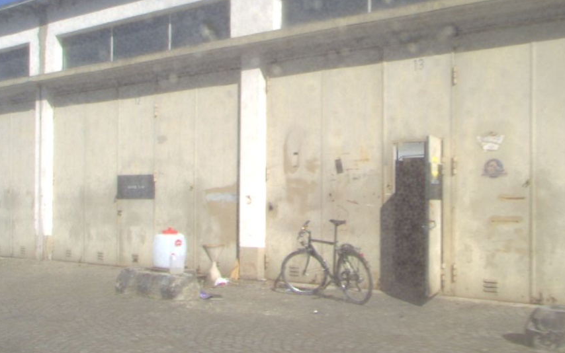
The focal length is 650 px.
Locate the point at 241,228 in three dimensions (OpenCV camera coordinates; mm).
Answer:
(-703, 852, 11088)

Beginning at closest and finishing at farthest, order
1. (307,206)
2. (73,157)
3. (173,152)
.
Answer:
(307,206), (173,152), (73,157)

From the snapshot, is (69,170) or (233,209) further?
(69,170)

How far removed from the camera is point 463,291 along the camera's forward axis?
29.3 ft

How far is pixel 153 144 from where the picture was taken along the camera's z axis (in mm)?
12670

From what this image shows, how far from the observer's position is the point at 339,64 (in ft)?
33.4

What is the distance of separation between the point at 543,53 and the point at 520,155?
4.22ft

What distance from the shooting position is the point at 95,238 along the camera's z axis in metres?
13.6

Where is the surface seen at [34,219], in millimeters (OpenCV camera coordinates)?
(-5694, 962, 14907)

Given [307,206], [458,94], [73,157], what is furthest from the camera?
[73,157]

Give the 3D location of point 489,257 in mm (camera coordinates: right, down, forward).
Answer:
(2792, 1051, 8734)

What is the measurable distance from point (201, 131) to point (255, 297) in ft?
12.2

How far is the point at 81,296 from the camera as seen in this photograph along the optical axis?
361 inches

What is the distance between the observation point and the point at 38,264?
1349cm

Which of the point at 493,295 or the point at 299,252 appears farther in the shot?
the point at 299,252

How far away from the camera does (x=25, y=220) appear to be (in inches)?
595

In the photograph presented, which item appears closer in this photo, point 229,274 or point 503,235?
point 503,235

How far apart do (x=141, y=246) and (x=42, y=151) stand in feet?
12.0

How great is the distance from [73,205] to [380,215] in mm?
7417

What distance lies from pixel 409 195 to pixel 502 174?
6991 millimetres

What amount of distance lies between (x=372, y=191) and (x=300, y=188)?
4.27 ft

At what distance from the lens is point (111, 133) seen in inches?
529

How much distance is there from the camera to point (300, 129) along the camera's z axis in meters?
10.6
